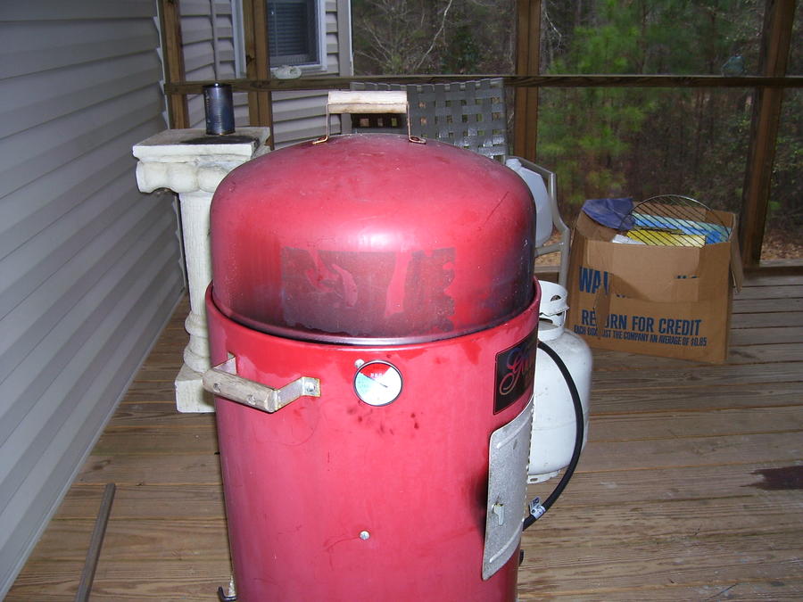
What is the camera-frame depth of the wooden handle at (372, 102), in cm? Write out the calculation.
Edges: (326, 102), (408, 102)
Real span across the view ~ 10.1 cm
Span in pixels = 408 - 326 = 82 px
Focal length ~ 790 px
Distance from the camera = focal length * real span / span in pixels = 790 * 10.1 / 82 = 97.3 cm
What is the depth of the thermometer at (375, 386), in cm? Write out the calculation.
Edges: (353, 383), (402, 383)
Real span across the view ~ 5.5 cm
Span in pixels = 402 - 353 = 49 px
Distance from the camera = focal length * real span / span in pixels = 790 * 5.5 / 49 = 88.7 cm
